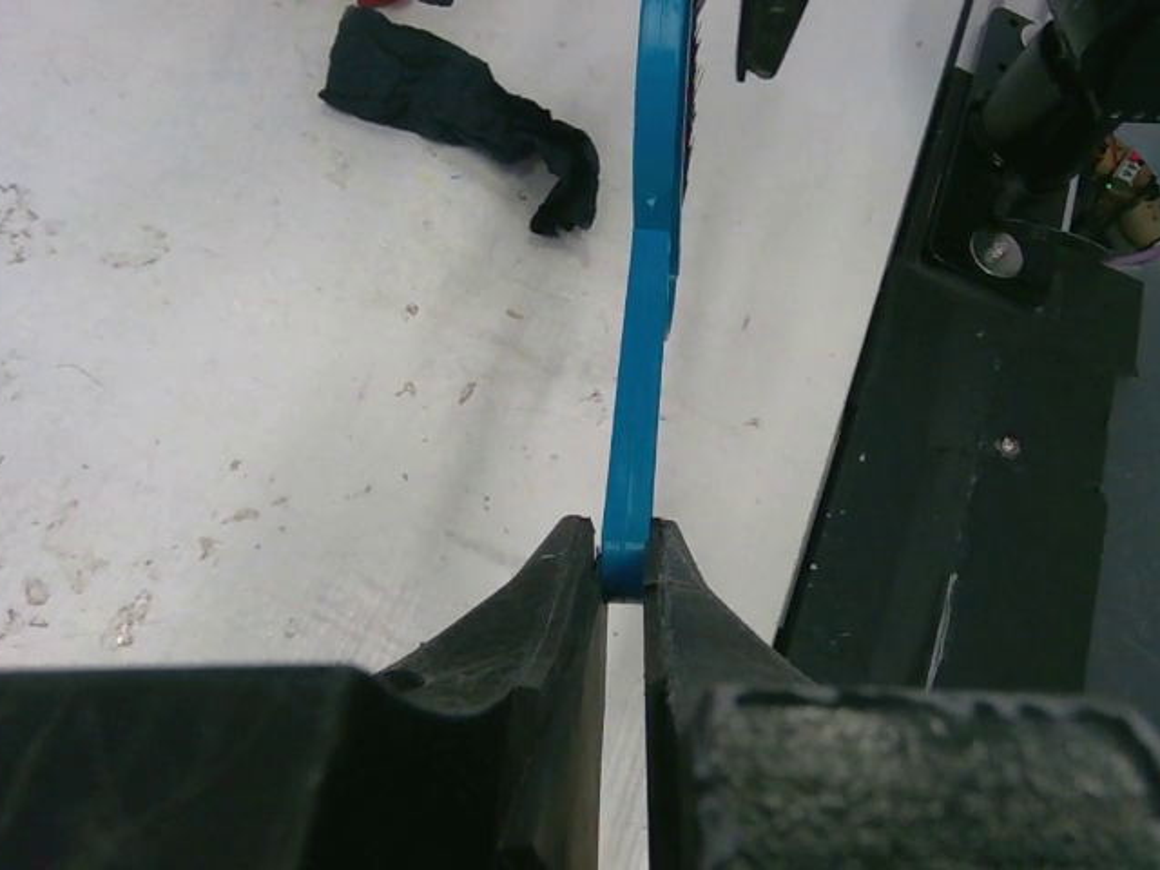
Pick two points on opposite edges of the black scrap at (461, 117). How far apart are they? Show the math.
Real size ≈ 14.2 cm
Edge pixels: (335, 38), (595, 201)
Size in pixels = √((595 - 335)² + (201 - 38)²) = 307 px
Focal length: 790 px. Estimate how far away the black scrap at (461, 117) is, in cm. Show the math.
Depth = focal length × real size / size in pixels = 790 × 14.2 / 307 = 36.5 cm
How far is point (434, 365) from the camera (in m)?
0.33
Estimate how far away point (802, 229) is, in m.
0.39
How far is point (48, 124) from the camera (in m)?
0.33
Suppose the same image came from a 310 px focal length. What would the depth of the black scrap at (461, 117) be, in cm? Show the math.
Depth = focal length × real size / size in pixels = 310 × 14.2 / 307 = 14.3 cm
